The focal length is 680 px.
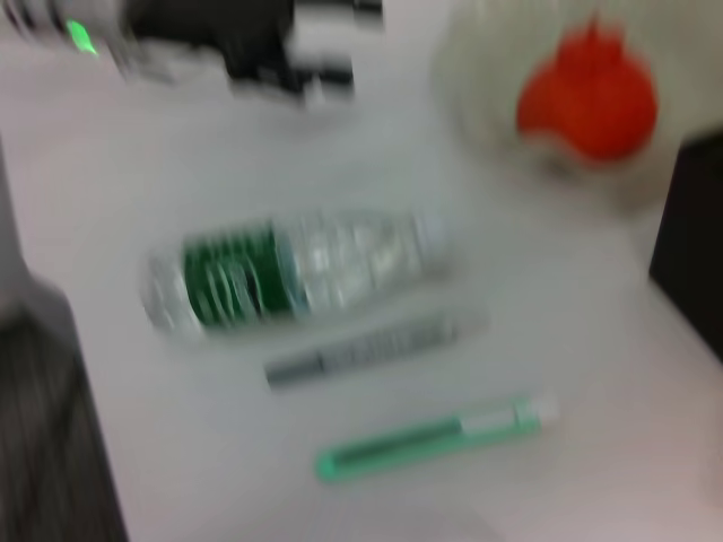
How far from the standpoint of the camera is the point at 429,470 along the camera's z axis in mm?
344

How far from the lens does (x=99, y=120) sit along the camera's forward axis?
586 mm

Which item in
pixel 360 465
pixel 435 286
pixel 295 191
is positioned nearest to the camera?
pixel 360 465

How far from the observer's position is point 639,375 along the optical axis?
35.4 cm

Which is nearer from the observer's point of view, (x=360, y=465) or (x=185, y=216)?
(x=360, y=465)

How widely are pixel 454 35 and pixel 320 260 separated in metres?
0.271

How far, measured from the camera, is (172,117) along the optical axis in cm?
57.0

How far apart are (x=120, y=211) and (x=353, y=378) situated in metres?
0.238

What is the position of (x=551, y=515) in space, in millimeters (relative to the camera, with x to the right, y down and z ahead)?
(85, 113, 322)

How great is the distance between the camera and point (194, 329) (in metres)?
0.397

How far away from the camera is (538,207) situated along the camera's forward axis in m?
0.436

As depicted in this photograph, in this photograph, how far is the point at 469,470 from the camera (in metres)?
0.341

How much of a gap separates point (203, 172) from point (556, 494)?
1.116 ft

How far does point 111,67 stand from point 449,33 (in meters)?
0.305

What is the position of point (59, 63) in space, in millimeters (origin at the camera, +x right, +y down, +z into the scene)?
(-295, -199, 657)

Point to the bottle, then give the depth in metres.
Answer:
(295,272), 0.389 metres

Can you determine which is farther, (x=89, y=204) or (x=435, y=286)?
(x=89, y=204)

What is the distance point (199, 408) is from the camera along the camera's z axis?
0.391 metres
